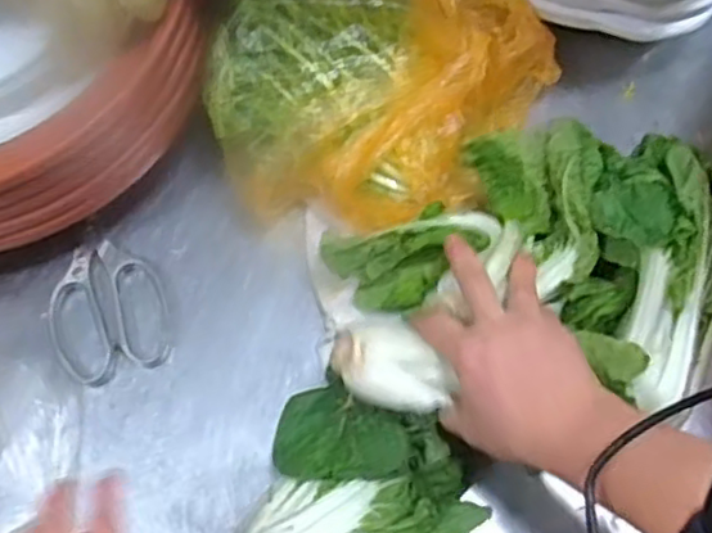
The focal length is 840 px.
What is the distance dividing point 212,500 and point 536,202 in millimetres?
321

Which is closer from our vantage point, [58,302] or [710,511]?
[710,511]

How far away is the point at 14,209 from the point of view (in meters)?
0.61

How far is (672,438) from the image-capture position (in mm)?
432

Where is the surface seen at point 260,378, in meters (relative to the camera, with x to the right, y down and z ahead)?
(-0.074, 0.086, 0.649)

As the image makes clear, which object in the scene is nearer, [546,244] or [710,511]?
[710,511]

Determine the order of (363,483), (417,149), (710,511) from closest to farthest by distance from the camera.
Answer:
1. (710,511)
2. (363,483)
3. (417,149)

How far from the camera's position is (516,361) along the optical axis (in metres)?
0.50

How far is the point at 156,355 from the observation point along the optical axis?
0.66m

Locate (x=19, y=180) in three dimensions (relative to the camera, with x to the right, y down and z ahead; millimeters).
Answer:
(-245, -63, 602)

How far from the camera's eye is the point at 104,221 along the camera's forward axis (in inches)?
26.90

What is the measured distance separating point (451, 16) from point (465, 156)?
122 mm

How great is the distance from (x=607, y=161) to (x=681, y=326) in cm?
12.1

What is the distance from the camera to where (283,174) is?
0.62 m

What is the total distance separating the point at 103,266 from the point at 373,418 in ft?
0.85

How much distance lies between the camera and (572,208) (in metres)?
0.57

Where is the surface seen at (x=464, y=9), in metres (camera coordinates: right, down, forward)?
(0.089, -0.211, 0.678)

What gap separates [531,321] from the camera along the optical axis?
1.690 feet

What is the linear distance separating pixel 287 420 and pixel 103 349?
159mm

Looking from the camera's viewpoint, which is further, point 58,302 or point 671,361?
point 58,302

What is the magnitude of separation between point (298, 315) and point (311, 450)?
121 millimetres

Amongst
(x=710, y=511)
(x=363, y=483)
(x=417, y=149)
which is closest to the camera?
(x=710, y=511)

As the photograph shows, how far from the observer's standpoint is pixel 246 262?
67.7cm
